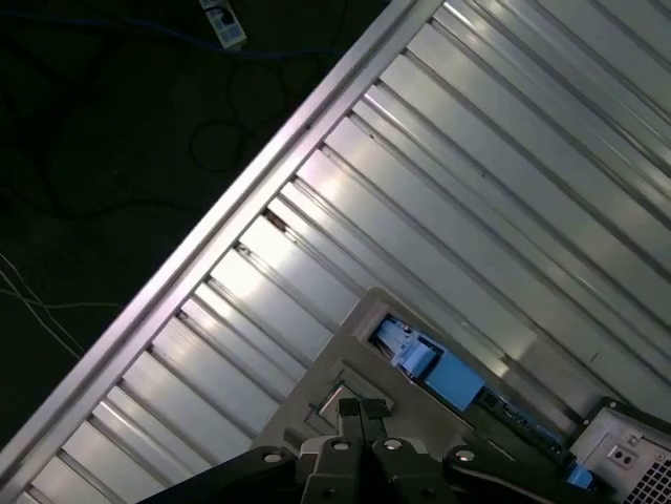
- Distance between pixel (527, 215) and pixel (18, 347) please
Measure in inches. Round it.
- approx. 54 in
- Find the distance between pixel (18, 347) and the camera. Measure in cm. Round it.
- approx. 117 cm
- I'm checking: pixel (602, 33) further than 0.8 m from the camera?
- no
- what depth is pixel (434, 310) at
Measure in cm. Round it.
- approx. 38 cm
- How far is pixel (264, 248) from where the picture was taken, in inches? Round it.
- approx. 15 in
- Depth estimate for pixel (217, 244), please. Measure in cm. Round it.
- approx. 38 cm
